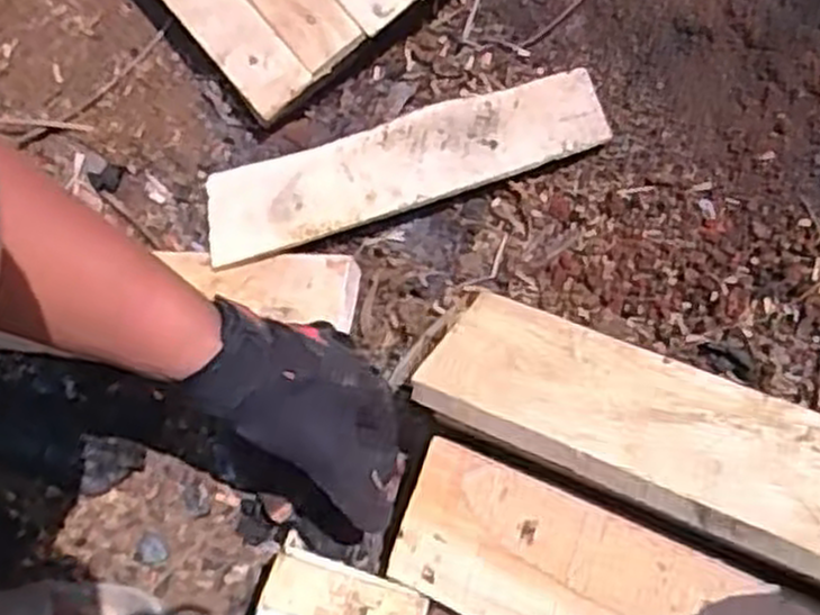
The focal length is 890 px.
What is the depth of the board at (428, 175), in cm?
70.0
